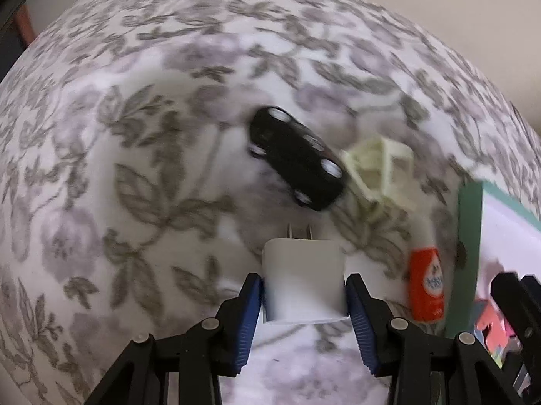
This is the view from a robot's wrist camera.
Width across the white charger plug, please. About 3.9 cm
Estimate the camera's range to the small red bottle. About 13.8 cm
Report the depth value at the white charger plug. About 11.0 cm
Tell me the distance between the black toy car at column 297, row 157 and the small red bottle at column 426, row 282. About 11.5 cm
